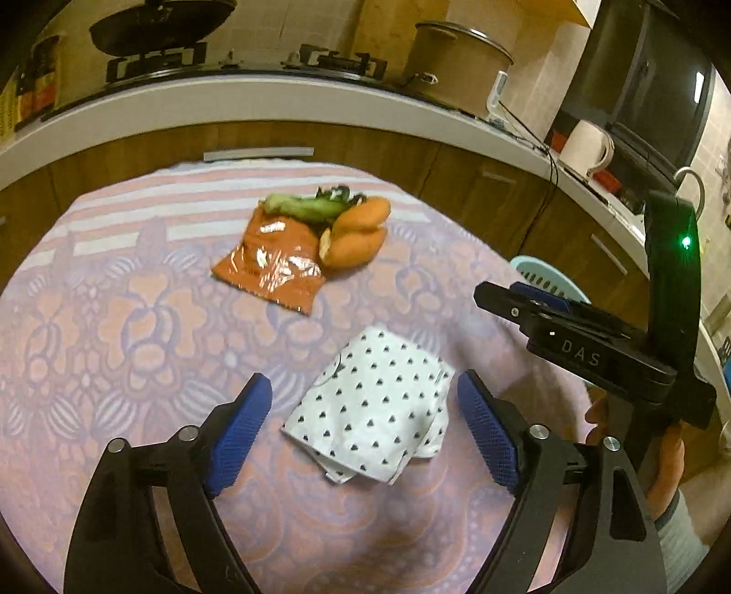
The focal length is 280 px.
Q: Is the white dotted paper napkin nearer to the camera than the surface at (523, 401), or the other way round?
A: white dotted paper napkin
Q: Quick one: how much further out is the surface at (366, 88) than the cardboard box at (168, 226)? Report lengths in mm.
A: not in the image
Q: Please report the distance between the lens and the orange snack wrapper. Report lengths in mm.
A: 185
